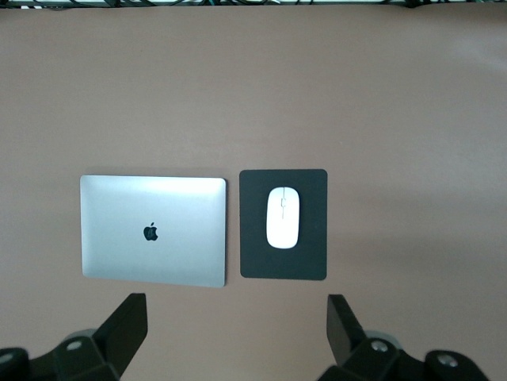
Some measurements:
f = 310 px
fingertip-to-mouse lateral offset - right: 59 millimetres
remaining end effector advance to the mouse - 411 millimetres
